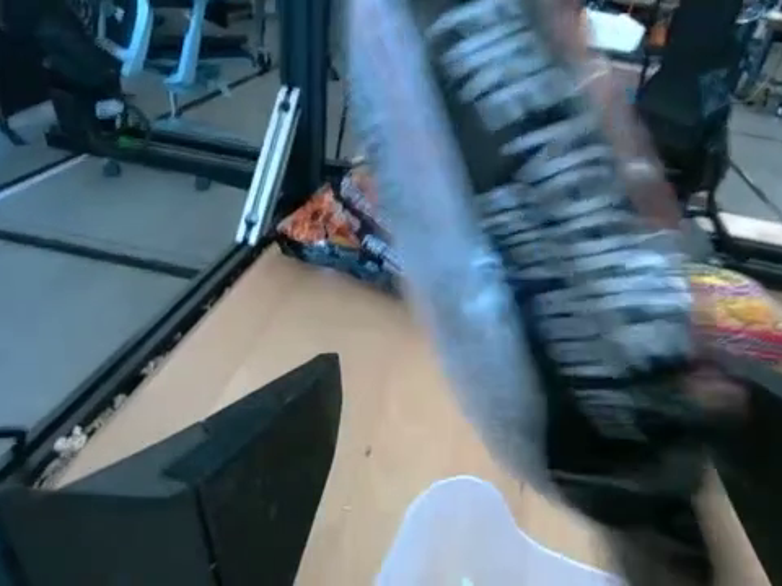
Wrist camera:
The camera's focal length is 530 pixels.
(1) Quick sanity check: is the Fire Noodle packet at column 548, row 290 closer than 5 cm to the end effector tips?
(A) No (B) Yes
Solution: B
